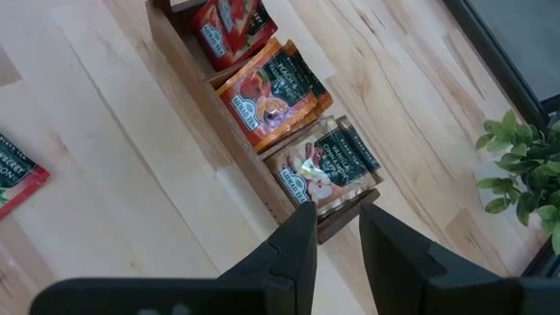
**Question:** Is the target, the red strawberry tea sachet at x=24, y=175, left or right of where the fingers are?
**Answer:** left

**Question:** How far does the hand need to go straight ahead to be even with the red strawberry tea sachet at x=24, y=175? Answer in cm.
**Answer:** 11.7

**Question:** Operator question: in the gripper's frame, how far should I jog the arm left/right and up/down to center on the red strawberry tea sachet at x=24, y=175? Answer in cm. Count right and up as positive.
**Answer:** -22.5, -3.8

